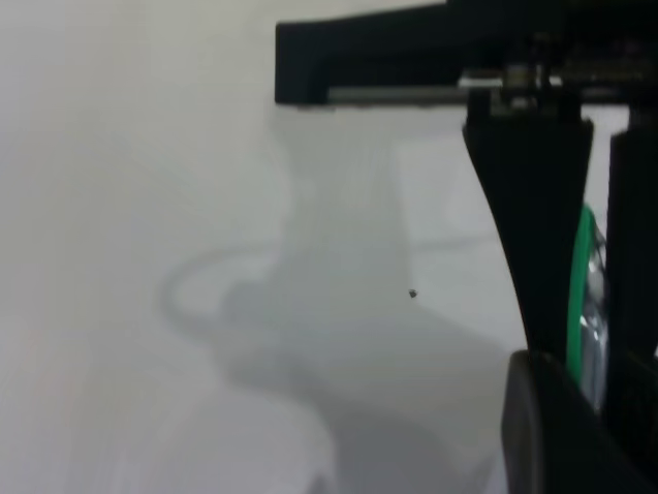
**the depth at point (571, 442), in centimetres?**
Approx. 9.2 cm

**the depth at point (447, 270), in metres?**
Approx. 0.345 m

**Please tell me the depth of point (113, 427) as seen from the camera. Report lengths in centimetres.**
Approx. 29.4 cm

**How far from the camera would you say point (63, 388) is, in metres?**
Approx. 0.300 m

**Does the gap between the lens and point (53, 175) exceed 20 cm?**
Yes

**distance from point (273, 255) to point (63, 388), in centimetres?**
Approx. 11.9 cm

